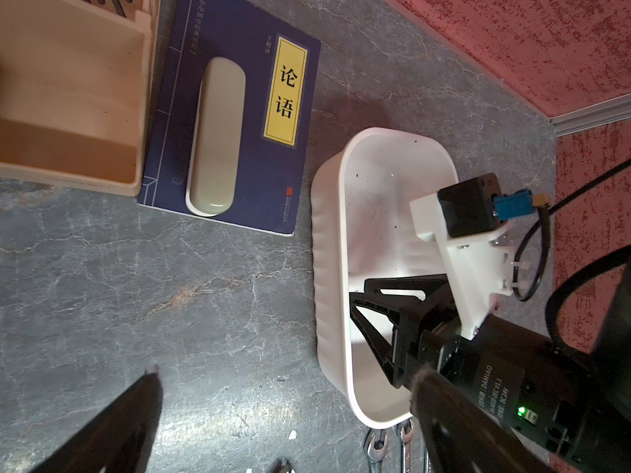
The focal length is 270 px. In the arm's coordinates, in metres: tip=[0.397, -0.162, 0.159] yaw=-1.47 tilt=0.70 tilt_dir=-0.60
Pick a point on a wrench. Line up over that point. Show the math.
Wrench: at (374, 447)
Where the gripper would land: (205, 306)
Offset right in the image: about 0.194 m
Offset up in the image: about -0.173 m
Image right, in the arm's axes = (cos(yaw), sin(yaw)) = (cos(-1.47), sin(-1.47)) = (0.101, -0.995)
Image up, in the arm's axes = (-sin(yaw), cos(yaw)) = (0.995, 0.101)
Move = offset right * image right + offset up * image up = 0.194 * (0.101, -0.995) + (-0.173) * (0.995, 0.101) = (-0.153, -0.211) m
Goal = tip + move = (0.397, -0.162) + (-0.153, -0.211) = (0.244, -0.373) m
Distance to move = sqrt((-0.153)^2 + (-0.211)^2) = 0.261 m
Lined up to begin with (within 0.02 m)? 0.261 >= 0.02, so no
